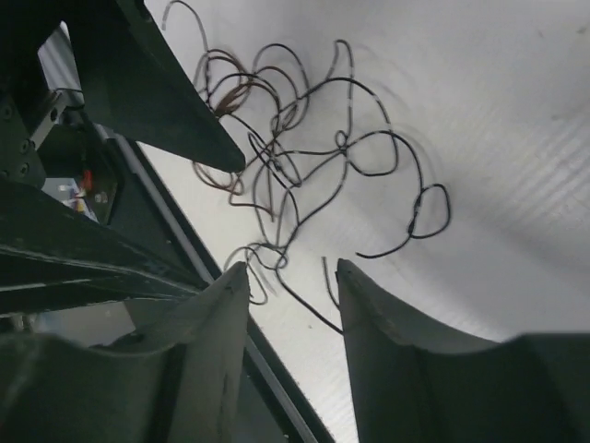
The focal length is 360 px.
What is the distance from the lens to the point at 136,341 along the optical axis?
73 mm

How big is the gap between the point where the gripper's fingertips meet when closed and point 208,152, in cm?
7.2

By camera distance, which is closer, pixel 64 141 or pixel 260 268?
pixel 260 268

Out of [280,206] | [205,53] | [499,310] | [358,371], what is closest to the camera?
[358,371]

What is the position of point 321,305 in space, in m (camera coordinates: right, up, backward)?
(0.015, -0.048, -0.219)

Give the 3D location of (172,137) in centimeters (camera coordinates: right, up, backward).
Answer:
(-5.8, 4.2, -17.0)

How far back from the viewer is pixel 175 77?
0.481ft

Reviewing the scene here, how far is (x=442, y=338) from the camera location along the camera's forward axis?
0.071m

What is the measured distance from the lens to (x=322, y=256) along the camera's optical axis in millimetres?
215

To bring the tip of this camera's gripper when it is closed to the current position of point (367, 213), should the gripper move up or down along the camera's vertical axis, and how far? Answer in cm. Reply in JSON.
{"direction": "up", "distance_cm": 2.4}

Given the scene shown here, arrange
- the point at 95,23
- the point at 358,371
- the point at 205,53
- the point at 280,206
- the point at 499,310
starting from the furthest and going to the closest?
1. the point at 205,53
2. the point at 280,206
3. the point at 499,310
4. the point at 95,23
5. the point at 358,371

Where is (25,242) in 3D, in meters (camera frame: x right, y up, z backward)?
(-0.082, -0.005, -0.107)

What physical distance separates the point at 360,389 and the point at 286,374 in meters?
0.152

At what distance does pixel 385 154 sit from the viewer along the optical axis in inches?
7.15

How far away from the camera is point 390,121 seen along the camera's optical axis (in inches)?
7.03

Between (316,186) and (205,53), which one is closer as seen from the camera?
(316,186)

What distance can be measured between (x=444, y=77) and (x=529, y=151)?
49mm

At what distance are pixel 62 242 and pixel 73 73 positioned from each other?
1.507 feet

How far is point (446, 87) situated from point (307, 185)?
92 mm

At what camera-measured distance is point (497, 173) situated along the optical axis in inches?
5.84

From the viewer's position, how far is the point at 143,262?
12.4 cm

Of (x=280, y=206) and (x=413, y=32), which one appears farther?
(x=280, y=206)

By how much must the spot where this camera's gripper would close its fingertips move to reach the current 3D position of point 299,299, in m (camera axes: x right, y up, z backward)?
(0.003, -0.029, -0.081)

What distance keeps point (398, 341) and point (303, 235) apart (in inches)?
6.09

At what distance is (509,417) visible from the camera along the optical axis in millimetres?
38

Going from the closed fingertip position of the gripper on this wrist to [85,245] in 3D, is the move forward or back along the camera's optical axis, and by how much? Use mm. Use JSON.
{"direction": "back", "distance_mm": 37}
